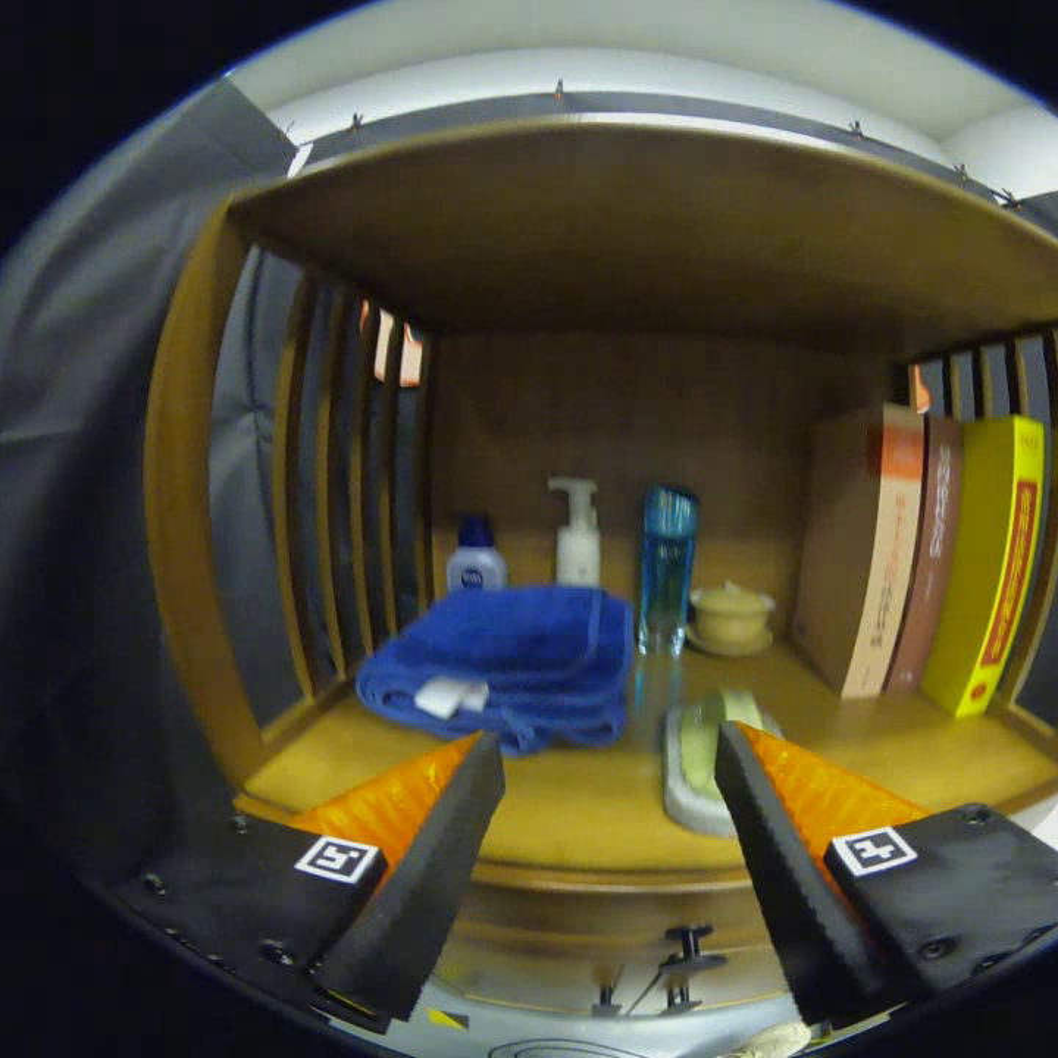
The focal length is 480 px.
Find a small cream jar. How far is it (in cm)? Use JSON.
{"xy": [732, 617], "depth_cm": 43.9}
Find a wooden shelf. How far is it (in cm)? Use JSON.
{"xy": [661, 221], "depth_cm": 21.5}
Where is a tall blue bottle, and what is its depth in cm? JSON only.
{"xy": [667, 566], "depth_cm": 45.8}
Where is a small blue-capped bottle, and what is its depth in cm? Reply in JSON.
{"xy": [475, 559], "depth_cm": 47.2}
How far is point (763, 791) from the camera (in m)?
0.098
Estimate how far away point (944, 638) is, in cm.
33.5
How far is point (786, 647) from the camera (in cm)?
47.8
